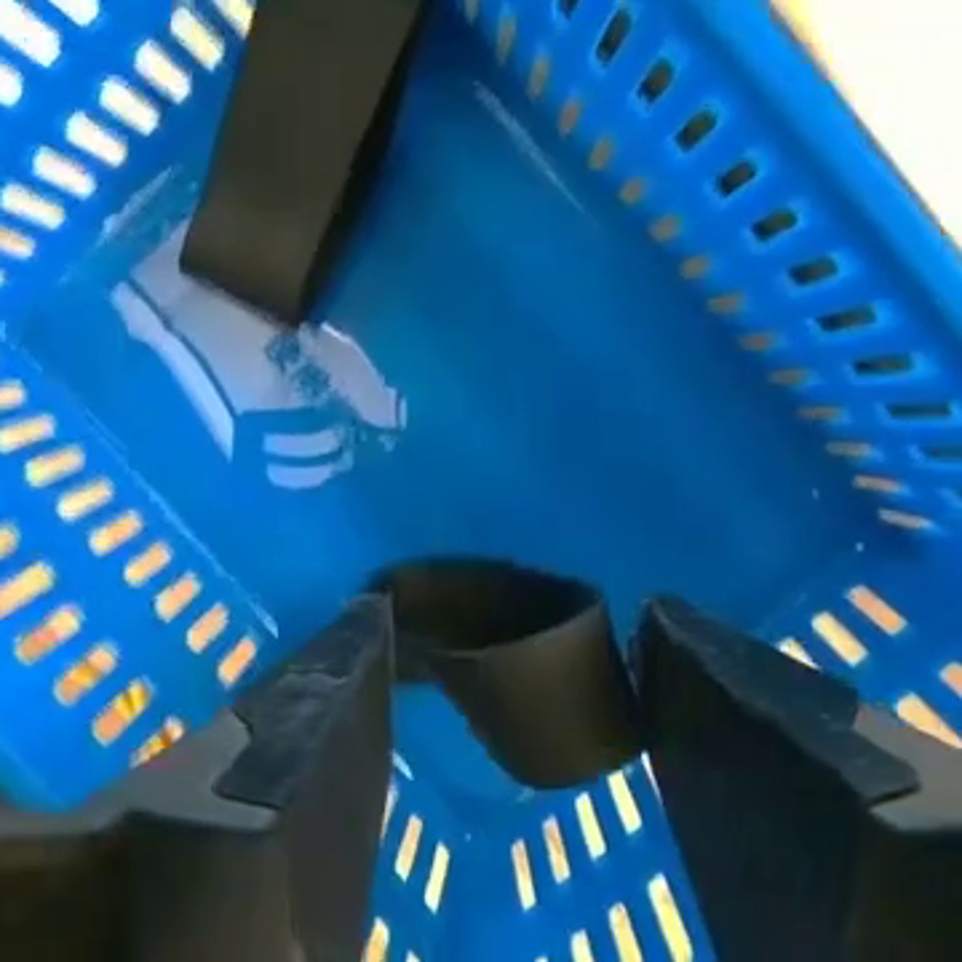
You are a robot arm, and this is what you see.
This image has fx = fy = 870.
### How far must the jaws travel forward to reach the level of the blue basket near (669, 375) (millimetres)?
39 mm

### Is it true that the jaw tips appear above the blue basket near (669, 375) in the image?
No

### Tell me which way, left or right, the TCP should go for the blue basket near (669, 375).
Right

